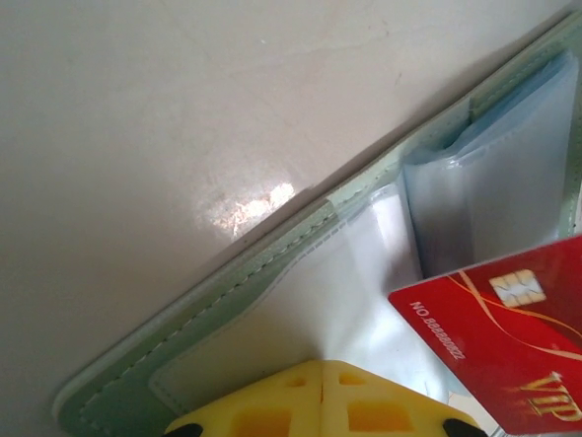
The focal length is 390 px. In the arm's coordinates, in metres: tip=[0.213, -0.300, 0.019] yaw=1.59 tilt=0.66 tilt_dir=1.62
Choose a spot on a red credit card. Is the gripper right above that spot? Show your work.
Red credit card: at (538, 340)
Where the gripper would land: (315, 373)
Offset right in the picture ≈ 0.039 m
Offset up in the picture ≈ 0.011 m
Picture right, in the arm's axes = (cos(yaw), sin(yaw)) = (cos(1.59), sin(1.59)) = (-0.019, 1.000)
Picture up, in the arm's axes = (-sin(yaw), cos(yaw)) = (-1.000, -0.019)
Move = offset right * picture right + offset up * picture up = 0.039 * (-0.019, 1.000) + 0.011 * (-1.000, -0.019) = (-0.012, 0.039) m
Target = tip + move = (0.213, -0.300) + (-0.012, 0.039) = (0.201, -0.261) m
Length of the move = sqrt((-0.012)^2 + 0.039^2) = 0.041 m
Lined up (within 0.02 m)? 0.041 >= 0.02, so no
